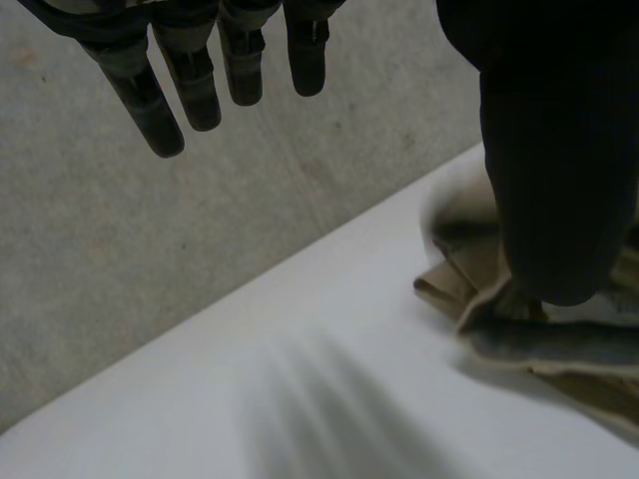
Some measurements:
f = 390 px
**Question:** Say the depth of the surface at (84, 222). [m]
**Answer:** 0.537

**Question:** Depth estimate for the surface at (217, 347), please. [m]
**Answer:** 0.451

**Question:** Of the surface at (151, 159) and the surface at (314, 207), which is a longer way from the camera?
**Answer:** surface at (314, 207)

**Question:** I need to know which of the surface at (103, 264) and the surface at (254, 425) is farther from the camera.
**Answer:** surface at (103, 264)

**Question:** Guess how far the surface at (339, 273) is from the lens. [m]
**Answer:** 0.485

